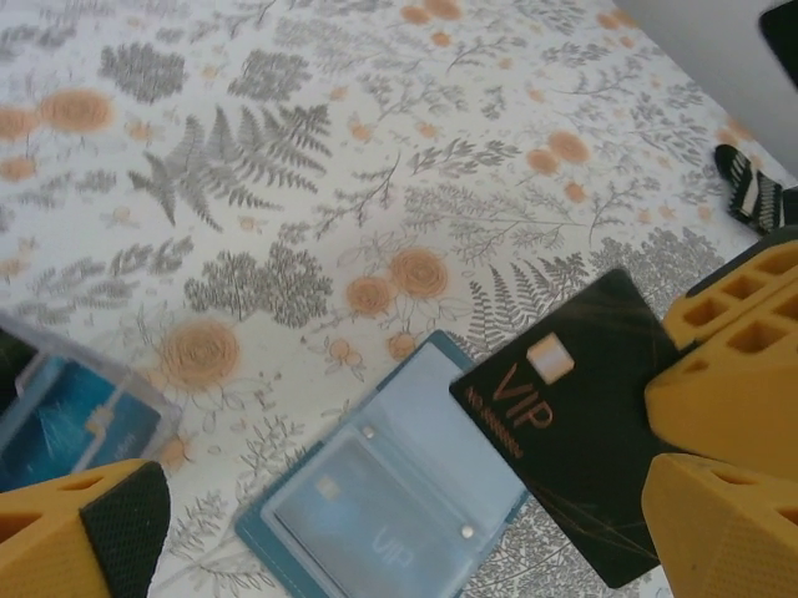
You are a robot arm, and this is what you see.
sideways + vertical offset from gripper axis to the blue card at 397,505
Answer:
Left by 0.001 metres / down by 0.130 metres.
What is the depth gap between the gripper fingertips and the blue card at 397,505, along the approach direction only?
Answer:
0.111 metres.
